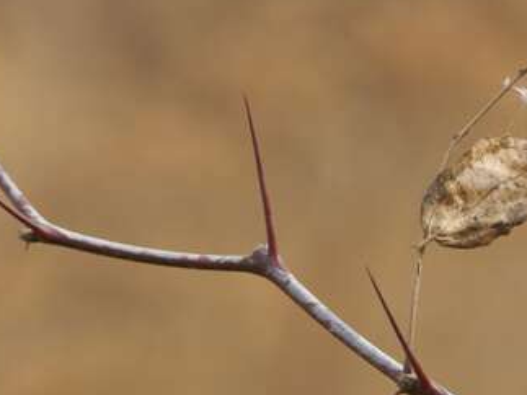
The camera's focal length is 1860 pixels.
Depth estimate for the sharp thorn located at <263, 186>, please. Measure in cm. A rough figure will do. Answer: ~21 centimetres
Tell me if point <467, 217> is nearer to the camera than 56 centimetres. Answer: yes
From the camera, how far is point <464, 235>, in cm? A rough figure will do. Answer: ~23 centimetres
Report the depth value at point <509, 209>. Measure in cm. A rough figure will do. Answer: ~23 centimetres
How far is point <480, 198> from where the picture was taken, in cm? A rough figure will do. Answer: ~23 centimetres
